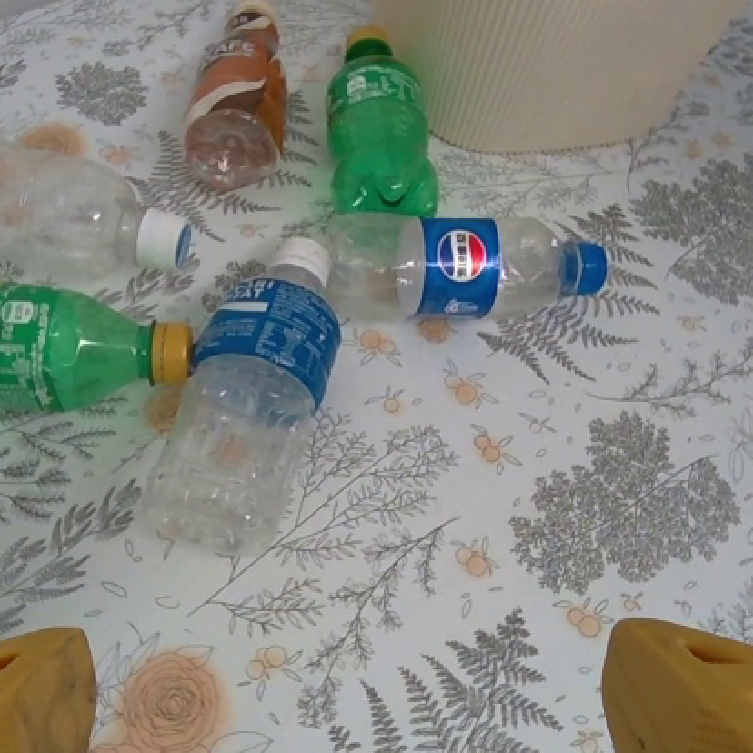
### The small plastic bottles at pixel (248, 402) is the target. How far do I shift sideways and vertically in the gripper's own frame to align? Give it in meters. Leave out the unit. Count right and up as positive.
(-0.042, -0.065)

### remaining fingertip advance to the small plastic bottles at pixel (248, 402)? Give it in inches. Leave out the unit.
8.3

